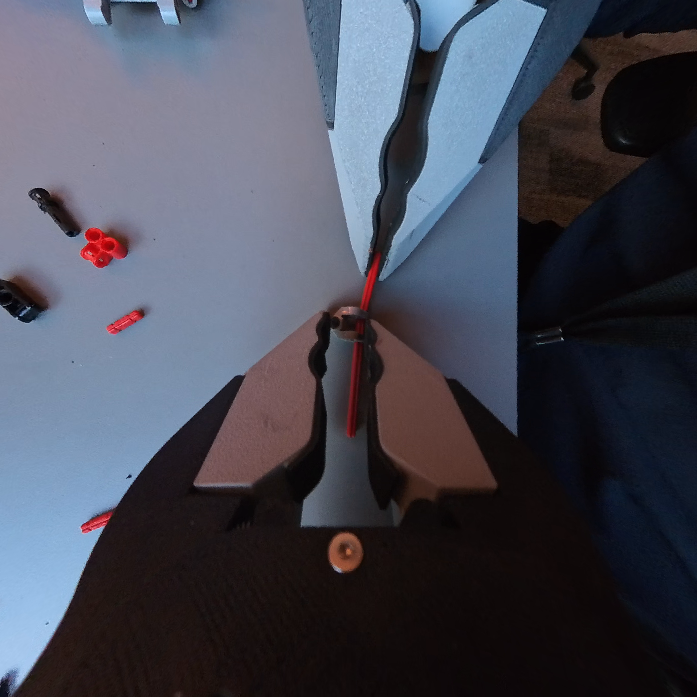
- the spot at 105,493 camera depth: 5.3 inches.
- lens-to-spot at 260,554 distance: 1.9 inches.
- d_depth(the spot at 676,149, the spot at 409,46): 2.8 inches.
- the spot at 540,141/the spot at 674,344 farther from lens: The spot at 540,141.
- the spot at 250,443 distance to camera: 2.9 inches.
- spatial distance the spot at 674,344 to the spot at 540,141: 48.9 inches.
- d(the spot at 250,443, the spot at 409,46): 5.2 inches.
